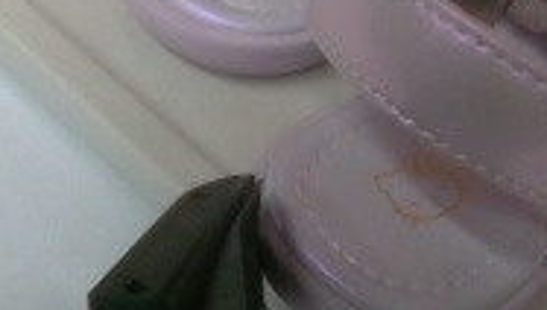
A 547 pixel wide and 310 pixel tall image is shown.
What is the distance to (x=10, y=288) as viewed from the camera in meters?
0.12

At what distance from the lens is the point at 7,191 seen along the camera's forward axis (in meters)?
0.13

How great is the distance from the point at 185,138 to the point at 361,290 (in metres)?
0.05

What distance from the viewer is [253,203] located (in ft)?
0.29

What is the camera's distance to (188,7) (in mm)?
138

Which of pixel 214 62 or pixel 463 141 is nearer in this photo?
pixel 463 141

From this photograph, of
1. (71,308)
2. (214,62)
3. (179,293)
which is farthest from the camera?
(214,62)

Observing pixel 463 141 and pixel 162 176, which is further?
pixel 162 176

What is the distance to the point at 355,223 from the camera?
0.09 m

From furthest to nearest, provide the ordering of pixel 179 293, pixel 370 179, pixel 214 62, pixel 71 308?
pixel 214 62 > pixel 71 308 > pixel 370 179 > pixel 179 293

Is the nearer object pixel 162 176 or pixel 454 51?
pixel 454 51

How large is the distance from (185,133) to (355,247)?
1.99 inches

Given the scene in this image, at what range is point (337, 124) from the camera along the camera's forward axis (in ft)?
0.32

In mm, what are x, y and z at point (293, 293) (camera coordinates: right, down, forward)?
(3, 20, 94)

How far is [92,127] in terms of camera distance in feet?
0.45

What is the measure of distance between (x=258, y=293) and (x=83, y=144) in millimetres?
70

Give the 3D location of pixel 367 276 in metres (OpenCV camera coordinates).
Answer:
(0.015, 0.020, 0.102)

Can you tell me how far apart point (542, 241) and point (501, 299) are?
13 millimetres

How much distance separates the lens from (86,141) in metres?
0.14

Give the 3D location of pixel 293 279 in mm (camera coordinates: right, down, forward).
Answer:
(3, 18, 92)

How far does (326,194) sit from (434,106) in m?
0.02

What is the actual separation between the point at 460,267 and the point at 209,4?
0.249 feet

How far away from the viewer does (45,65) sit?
0.14 metres
